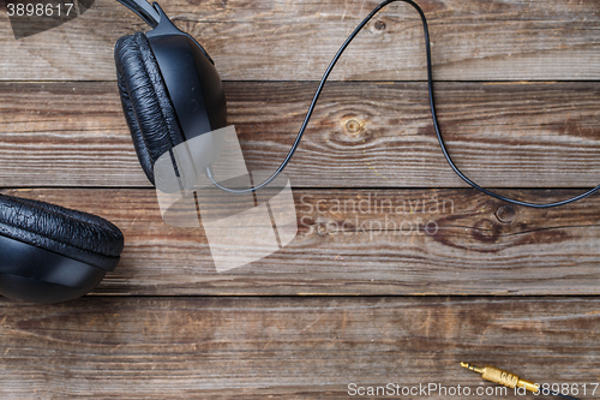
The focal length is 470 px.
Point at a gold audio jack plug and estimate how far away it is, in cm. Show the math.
Pixel: (501, 377)
Edge pixels: (461, 363), (537, 388)
Span in the image = √((537 − 461)² + (388 − 363)²) = 80 px
Physical span ≈ 5.1 cm
Depth = focal length × physical span ÷ span in the image = 470 × 5.1 ÷ 80 = 30.0 cm
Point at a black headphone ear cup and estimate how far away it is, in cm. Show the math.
Pixel: (145, 101)
Edge pixels: (130, 36), (153, 183)
Span in the image = √((153 − 130)² + (183 − 36)²) = 149 px
Physical span ≈ 7.7 cm
Depth = focal length × physical span ÷ span in the image = 470 × 7.7 ÷ 149 = 24.3 cm
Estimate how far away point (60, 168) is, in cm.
30.8
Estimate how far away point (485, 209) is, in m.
0.313
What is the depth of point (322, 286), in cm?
31.2
